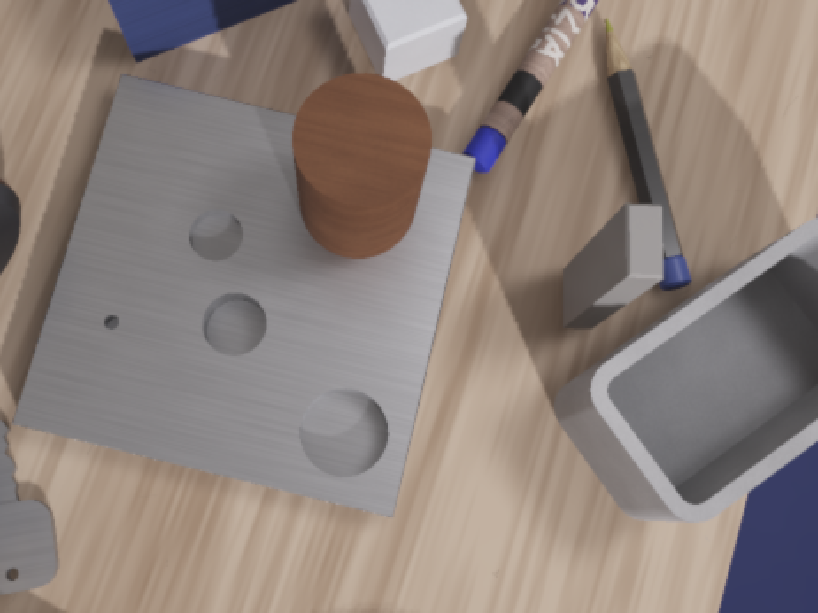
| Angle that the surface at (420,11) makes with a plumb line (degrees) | 90 |
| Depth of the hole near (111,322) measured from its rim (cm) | 0.5 |
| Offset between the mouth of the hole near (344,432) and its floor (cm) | 0.8 |
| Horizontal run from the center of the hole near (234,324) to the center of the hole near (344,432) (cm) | 4.8 |
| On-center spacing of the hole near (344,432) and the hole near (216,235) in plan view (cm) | 7.5 |
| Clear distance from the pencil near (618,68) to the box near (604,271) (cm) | 2.0 |
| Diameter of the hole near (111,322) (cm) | 0.5 |
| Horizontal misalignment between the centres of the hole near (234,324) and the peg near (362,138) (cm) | 5.6 |
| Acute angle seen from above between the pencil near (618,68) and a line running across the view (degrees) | 78 |
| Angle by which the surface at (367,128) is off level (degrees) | 0 |
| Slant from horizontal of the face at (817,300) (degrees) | 90 |
